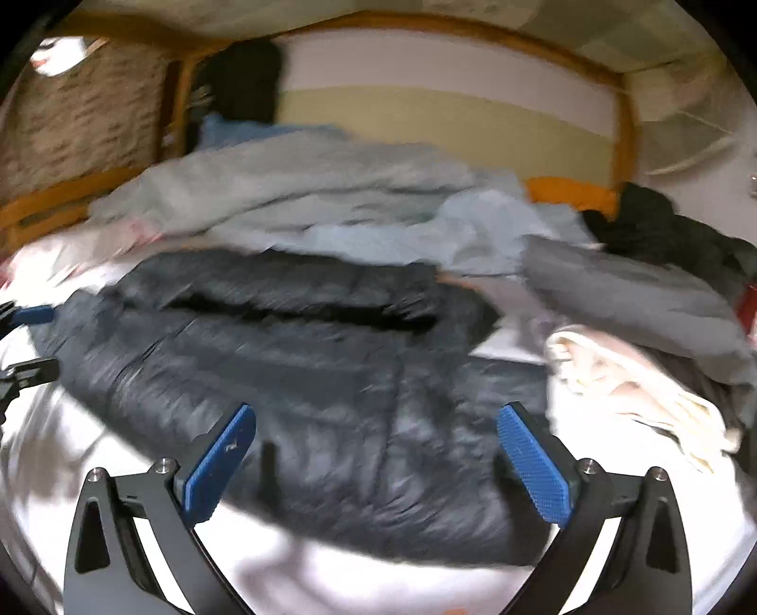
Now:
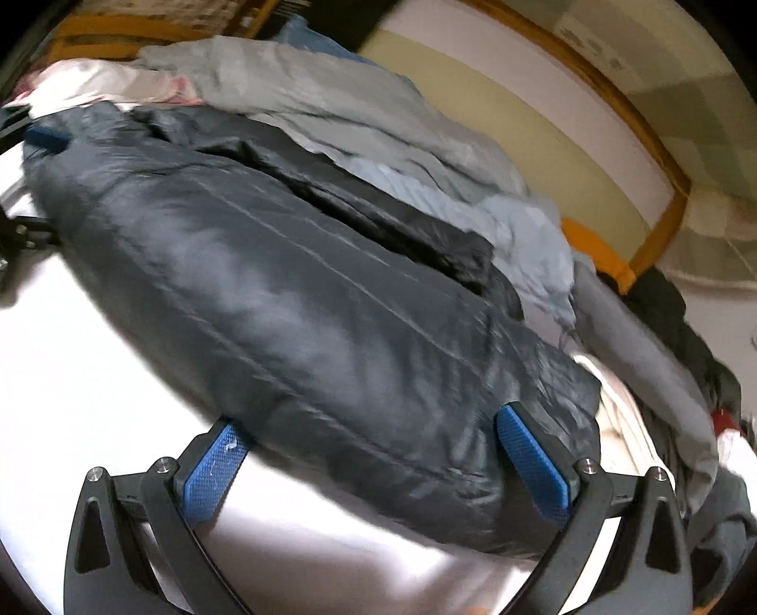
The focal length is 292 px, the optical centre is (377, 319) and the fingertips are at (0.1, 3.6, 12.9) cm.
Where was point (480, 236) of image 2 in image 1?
[421, 263]
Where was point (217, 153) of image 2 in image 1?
[177, 306]
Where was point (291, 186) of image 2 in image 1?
[237, 312]
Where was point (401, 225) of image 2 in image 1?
[341, 299]
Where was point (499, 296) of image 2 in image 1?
[456, 315]
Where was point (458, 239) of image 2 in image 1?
[404, 275]
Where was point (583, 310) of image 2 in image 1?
[541, 288]
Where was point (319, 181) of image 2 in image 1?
[261, 294]
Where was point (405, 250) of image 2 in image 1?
[350, 317]
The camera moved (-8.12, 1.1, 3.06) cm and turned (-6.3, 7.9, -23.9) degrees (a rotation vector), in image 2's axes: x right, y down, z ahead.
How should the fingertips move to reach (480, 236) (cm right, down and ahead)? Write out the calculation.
Match in image 1: (421, 263)
Lens distortion: too large to triangulate
Depth ≈ 31.9 cm
Right of the camera ≈ 12.1 cm
Down from the camera ≈ -9.7 cm
From the fingertips = (right, down, depth) − fingertips = (12.1, -9.7, 31.9) − (0.1, 3.6, 12.9) = (12.0, -13.3, 19.0) cm
Is that point where the fingertips would close? no
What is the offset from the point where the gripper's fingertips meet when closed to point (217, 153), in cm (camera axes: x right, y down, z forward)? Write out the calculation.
Match in image 1: (177, 306)
Lens distortion: large, but it has little effect on this depth
Without the rotation = (177, 306) rotated by (6.3, -7.9, 23.9) degrees = (139, 170)
Disparity in x = 139 − 217 = -78 px
Pixels from centre = 139 − 377 = -238 px
Depth = (focal length × move right − pixels from centre × move ahead) / disparity = (292 × (-8.12) − (-238) × 3.06) / (-78) = (-2371.04 − (-728.28)) / (-78) = -1642.76 / (-78) = 21.1 cm
Right of the camera ≈ -15.1 cm
Down from the camera ≈ -15.6 cm
From the fingertips = (right, down, depth) − fingertips = (-15.1, -15.6, 21.1) − (0.1, 3.6, 12.9) = (-15.2, -19.2, 8.2) cm
Is that point where the fingertips would close? no
